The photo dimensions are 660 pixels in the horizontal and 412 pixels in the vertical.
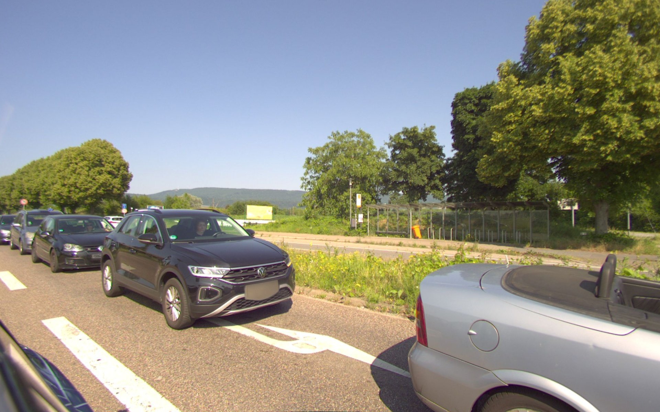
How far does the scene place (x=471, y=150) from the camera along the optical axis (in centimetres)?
3121

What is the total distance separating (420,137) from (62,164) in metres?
70.5

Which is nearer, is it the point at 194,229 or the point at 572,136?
the point at 194,229

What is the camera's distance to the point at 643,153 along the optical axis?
55.7 feet

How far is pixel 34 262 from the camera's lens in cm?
1032

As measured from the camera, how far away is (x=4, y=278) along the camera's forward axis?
7971mm

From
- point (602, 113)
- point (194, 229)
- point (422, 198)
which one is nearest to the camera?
point (194, 229)

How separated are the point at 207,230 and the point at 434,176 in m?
28.7

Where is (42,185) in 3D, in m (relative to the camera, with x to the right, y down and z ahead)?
(-63.40, -4.19, 76.96)

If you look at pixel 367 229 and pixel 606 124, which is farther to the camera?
pixel 367 229

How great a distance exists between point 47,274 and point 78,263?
830 millimetres

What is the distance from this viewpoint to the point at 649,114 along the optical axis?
47.3 feet

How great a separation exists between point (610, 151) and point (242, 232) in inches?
666

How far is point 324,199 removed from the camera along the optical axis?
112 ft

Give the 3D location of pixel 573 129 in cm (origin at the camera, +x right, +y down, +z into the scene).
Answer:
(1133, -335, 1566)

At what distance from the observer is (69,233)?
10.4 meters

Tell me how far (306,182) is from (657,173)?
28999 mm

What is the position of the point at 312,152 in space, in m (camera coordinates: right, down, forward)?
(-1.35, -5.52, 37.52)

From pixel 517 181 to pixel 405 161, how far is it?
9.99 m

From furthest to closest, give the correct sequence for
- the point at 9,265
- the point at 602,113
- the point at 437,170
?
the point at 437,170
the point at 602,113
the point at 9,265

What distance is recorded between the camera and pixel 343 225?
103ft

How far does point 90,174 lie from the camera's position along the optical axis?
220ft

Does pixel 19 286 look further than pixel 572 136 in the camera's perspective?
No
